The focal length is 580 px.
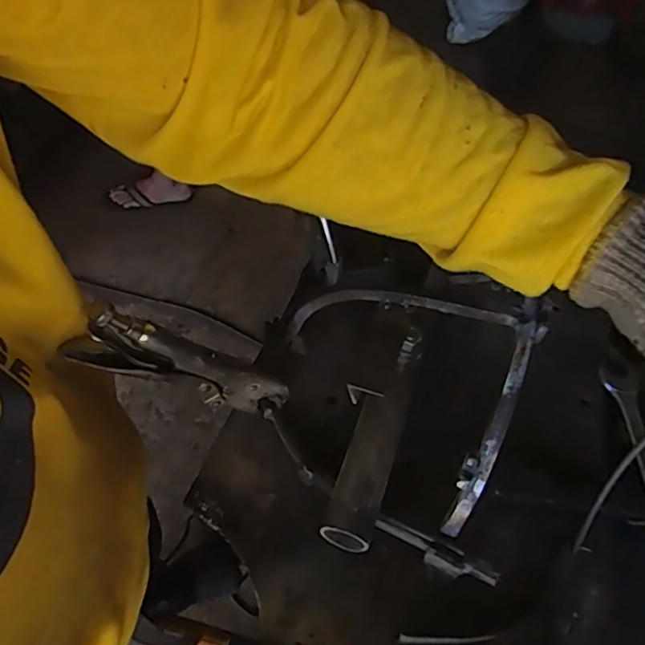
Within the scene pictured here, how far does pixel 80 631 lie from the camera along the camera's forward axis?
29.9 cm

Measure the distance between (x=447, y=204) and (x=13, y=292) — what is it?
0.674ft

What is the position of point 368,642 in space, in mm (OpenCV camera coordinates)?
(29, 200, 361)

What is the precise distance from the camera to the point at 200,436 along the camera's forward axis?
4.414 ft

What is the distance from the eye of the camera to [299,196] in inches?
12.68

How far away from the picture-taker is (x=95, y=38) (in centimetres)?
22.4

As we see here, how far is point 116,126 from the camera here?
0.30m

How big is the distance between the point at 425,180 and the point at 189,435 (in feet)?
3.82

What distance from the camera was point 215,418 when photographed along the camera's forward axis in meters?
1.36

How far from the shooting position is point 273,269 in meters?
1.73

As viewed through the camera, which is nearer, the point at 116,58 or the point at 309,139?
the point at 116,58

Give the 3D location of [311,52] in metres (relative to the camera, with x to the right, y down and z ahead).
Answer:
(-0.005, -0.124, 0.265)

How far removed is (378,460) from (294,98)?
234 mm

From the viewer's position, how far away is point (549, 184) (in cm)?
26.6

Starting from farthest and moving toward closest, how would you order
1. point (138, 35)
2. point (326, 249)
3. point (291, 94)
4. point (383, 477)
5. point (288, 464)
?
point (326, 249) > point (288, 464) > point (383, 477) > point (291, 94) > point (138, 35)

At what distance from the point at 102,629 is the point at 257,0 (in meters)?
0.34

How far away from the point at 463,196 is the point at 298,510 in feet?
0.82

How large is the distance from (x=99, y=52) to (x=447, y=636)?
0.37m

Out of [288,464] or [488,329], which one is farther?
[488,329]

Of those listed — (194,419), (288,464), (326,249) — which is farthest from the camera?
(194,419)

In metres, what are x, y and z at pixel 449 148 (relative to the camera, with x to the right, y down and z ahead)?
(0.061, -0.084, 0.276)

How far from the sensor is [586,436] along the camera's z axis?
0.46 meters

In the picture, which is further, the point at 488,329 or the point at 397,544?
the point at 488,329
